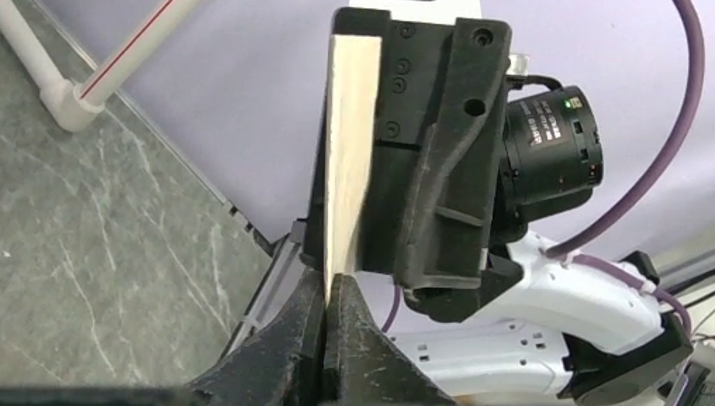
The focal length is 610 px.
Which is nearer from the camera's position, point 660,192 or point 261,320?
point 261,320

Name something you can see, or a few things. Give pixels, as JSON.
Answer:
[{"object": "sheet", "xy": [351, 152]}]

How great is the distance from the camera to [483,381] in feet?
1.651

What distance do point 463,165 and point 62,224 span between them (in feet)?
1.482

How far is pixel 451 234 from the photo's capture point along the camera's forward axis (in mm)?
225

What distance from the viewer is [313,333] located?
10.3 cm

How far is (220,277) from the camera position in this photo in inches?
26.97

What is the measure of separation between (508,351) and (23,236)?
424mm

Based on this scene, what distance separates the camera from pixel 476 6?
0.263m

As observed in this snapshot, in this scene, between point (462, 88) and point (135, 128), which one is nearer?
point (462, 88)

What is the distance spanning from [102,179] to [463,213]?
0.497m

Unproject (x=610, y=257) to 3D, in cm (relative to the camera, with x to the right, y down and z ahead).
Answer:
(34.5, 7.4, 82.8)

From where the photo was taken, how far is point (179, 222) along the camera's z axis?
0.677 metres

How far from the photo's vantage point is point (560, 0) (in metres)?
0.643

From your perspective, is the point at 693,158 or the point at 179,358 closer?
the point at 179,358

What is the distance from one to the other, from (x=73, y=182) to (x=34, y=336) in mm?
167

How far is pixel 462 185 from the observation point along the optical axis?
22.6 centimetres

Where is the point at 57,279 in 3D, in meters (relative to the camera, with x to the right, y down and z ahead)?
(-0.260, 0.066, 0.522)
